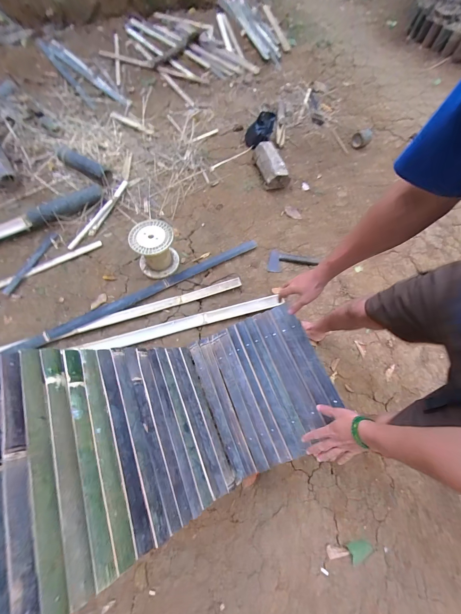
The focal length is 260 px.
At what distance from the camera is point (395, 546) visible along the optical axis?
3.032 ft

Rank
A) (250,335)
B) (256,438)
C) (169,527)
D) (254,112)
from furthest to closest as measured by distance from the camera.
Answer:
(254,112) > (250,335) > (256,438) > (169,527)

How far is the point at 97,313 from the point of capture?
3.861 feet

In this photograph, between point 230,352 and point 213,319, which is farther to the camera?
point 213,319

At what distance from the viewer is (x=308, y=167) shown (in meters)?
1.702

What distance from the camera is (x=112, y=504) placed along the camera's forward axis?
0.463 m

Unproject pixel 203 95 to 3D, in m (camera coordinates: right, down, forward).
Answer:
(-0.214, -1.662, 2.047)

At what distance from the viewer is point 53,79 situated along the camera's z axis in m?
2.004

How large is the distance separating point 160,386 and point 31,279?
1.056 meters

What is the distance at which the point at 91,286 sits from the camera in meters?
1.289

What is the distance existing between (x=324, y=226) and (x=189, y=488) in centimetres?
142.0

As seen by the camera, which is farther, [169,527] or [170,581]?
[170,581]

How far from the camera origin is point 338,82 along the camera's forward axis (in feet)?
6.892

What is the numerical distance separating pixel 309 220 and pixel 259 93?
4.367ft

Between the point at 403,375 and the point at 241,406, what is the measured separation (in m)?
0.858

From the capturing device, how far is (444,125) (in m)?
0.257

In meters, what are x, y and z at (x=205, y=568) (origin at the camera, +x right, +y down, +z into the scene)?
(-0.082, 0.867, 0.861)

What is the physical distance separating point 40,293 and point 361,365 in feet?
5.097

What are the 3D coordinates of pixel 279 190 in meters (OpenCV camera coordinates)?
(0.305, -0.723, 1.615)

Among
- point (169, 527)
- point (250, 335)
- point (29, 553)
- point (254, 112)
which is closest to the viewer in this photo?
point (29, 553)

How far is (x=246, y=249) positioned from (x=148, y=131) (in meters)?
1.229

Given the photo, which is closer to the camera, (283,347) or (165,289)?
(283,347)

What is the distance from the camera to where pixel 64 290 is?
1.286 meters
